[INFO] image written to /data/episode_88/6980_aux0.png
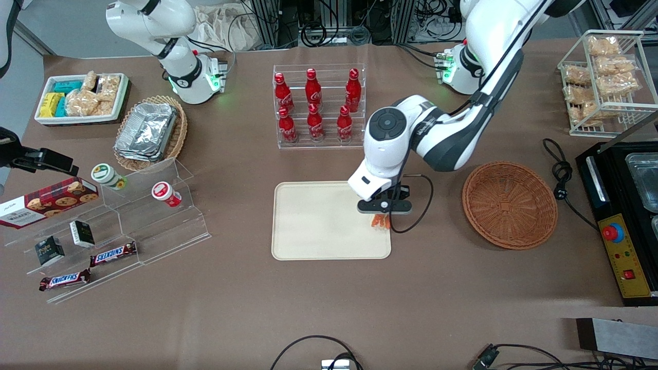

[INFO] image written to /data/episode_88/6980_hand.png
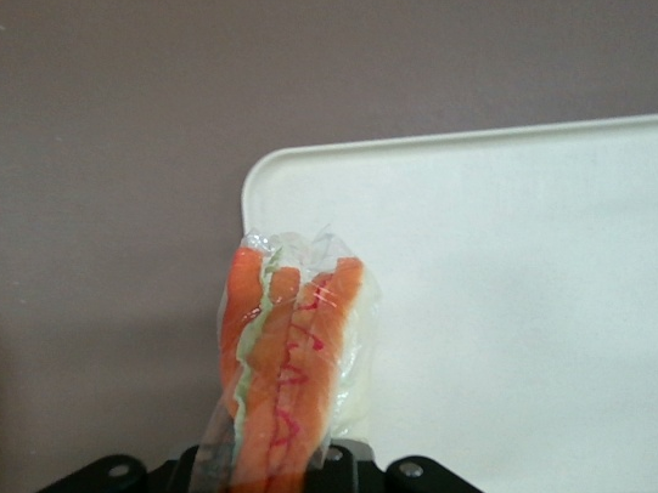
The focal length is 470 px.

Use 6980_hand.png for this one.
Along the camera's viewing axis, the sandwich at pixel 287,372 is 13.3 cm out.
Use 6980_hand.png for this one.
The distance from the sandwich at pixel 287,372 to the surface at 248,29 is 27.1 cm.
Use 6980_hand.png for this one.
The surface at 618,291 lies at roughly 31.3 cm from the camera.
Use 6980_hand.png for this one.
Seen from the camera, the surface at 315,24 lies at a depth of 32.4 cm.
